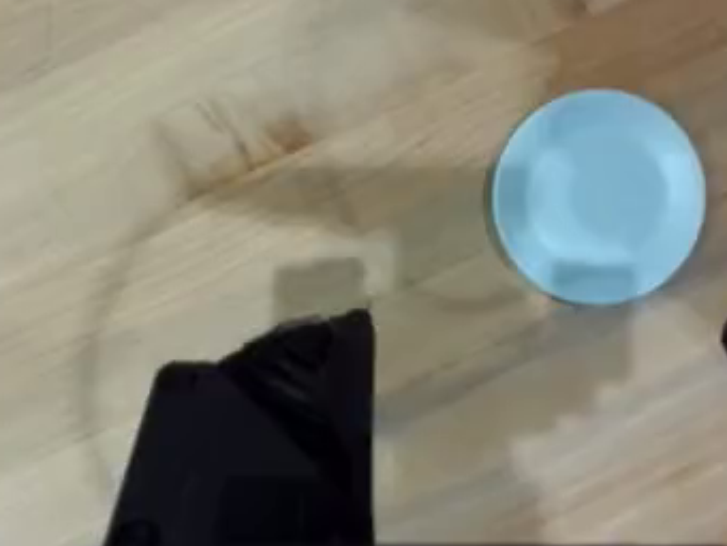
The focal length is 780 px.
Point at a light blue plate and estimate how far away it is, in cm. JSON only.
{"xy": [597, 189], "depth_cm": 41.9}
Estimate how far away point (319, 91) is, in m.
0.41
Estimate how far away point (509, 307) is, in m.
0.42
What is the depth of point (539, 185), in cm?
41.7
